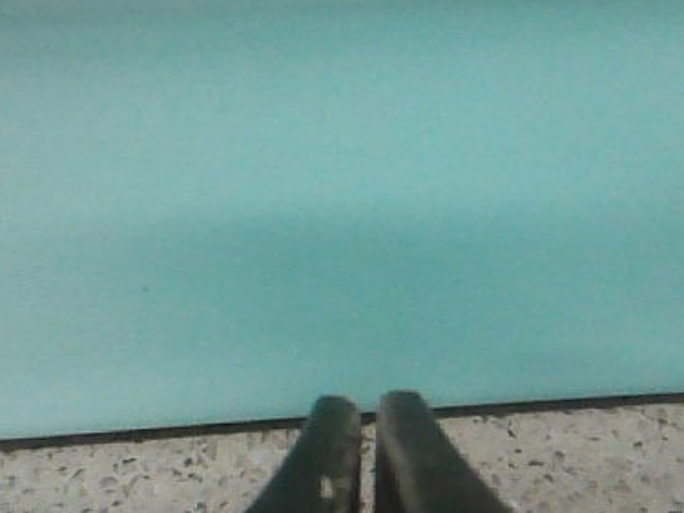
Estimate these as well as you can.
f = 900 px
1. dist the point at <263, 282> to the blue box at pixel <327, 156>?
2.7cm
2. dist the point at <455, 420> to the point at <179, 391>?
5.5cm
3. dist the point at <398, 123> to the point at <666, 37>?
4.0cm
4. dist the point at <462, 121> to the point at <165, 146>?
4.4cm
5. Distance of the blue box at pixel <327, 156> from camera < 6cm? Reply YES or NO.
NO
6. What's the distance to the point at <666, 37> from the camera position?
12.7cm
